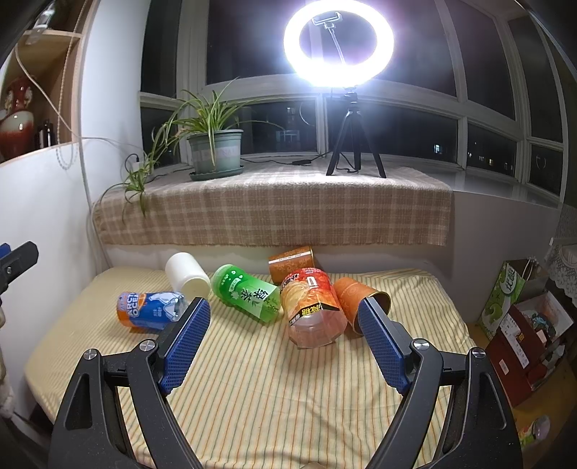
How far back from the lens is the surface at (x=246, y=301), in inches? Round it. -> It's about 13 inches away.
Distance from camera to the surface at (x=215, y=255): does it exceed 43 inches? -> no
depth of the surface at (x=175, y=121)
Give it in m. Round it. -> I'd say 0.40 metres.
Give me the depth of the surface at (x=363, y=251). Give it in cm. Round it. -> That's 43 centimetres.
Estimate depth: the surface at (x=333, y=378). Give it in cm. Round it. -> Its depth is about 23 centimetres.
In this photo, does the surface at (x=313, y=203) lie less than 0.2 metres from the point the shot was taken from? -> no
